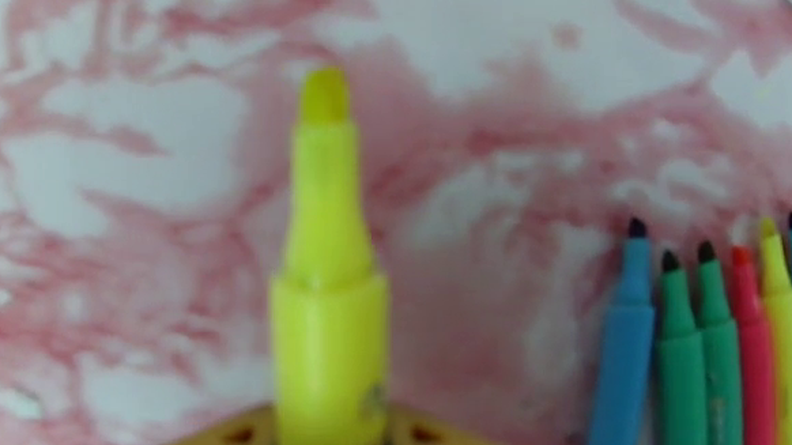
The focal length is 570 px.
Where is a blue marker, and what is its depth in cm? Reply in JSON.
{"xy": [630, 316], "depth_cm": 13.6}
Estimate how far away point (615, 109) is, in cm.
16.5
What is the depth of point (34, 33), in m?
0.183
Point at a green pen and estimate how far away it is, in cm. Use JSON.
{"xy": [717, 324], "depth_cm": 13.3}
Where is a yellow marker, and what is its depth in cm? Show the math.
Location: (328, 295)
Opposite edges: (272, 331), (387, 331)
Apparent span = 387 - 272 = 115 px
True span: about 1.5 cm
Depth = focal length * true span / apparent span = 570 * 1.5 / 115 = 7.4 cm
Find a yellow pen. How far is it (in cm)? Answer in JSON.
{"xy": [777, 293], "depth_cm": 13.4}
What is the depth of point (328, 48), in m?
0.175
